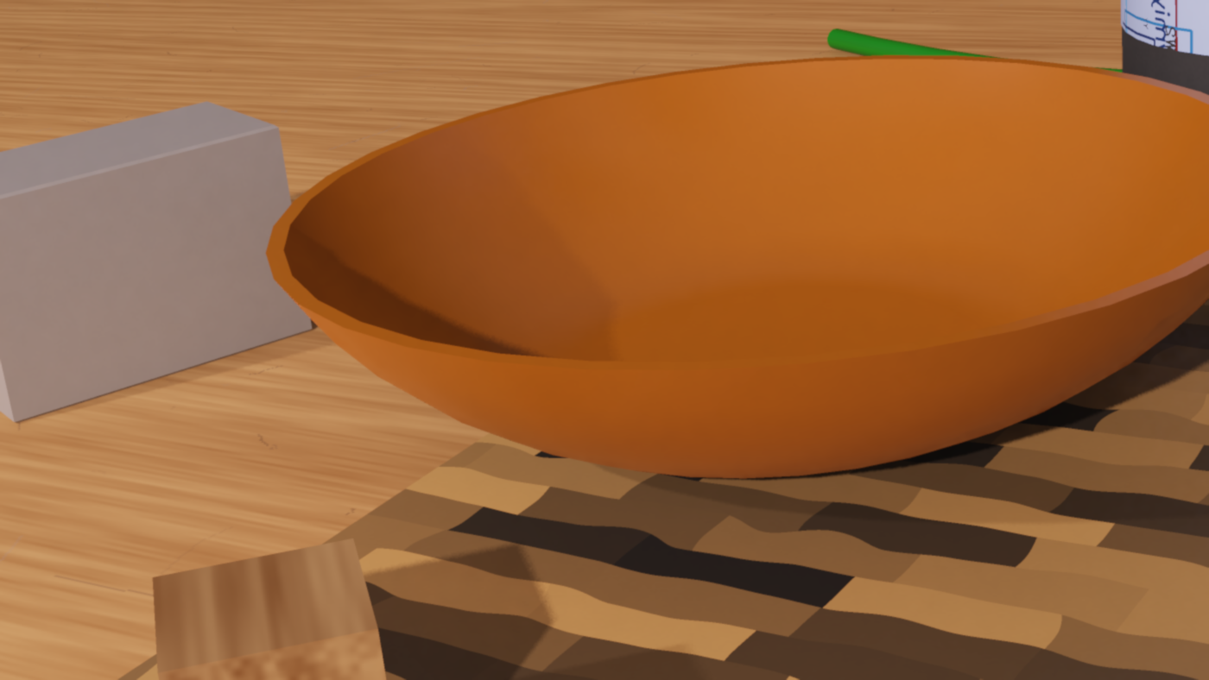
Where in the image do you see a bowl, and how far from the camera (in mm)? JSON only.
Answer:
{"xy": [767, 257], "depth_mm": 411}

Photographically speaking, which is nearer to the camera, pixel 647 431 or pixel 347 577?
pixel 347 577

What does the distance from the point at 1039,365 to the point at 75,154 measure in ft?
0.657

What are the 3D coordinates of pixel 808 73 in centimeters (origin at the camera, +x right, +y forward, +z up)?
(4.2, 42.8, 5.5)

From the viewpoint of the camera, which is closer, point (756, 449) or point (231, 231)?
point (756, 449)

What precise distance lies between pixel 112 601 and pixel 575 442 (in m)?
0.075

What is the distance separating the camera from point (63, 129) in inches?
23.79

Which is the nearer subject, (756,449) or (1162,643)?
(1162,643)

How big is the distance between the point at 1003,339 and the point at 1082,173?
12.3 centimetres

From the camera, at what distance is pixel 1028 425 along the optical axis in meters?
0.337

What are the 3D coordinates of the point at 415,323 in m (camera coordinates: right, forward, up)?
(-0.034, 0.369, 0.003)

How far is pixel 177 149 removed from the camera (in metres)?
0.392

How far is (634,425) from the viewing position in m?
0.290

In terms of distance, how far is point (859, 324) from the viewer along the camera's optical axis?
14.81 inches

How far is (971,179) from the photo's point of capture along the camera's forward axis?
407 millimetres

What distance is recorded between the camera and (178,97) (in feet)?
2.062

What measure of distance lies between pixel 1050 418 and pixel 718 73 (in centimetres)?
12.5

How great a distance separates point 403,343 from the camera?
11.68 inches
